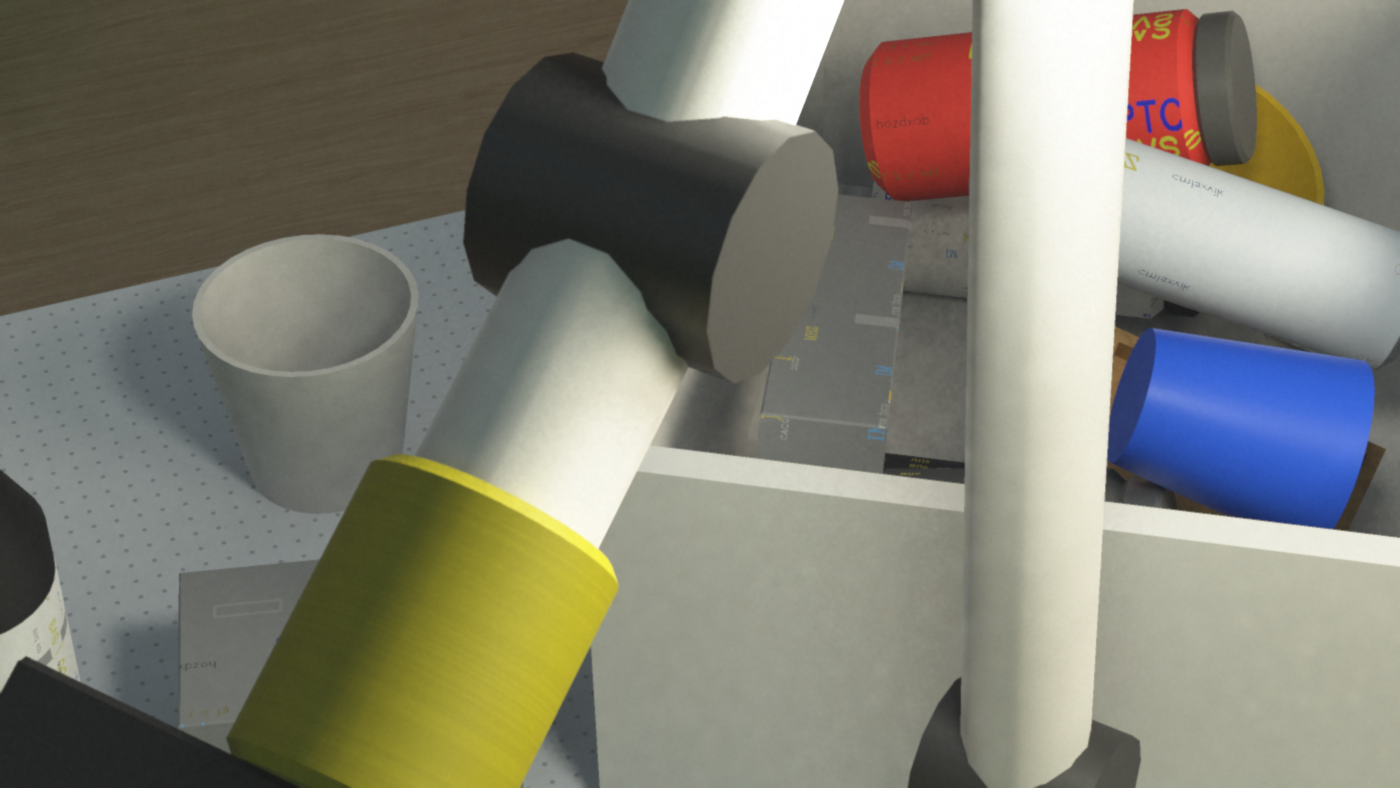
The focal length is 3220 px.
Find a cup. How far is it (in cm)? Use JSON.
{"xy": [311, 328], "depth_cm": 133.1}
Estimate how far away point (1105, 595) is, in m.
1.063
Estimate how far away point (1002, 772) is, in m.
1.008
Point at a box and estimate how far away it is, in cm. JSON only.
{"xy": [842, 347], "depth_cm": 116.6}
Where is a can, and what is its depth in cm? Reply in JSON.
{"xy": [1259, 257], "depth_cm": 119.9}
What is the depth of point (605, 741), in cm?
116.1
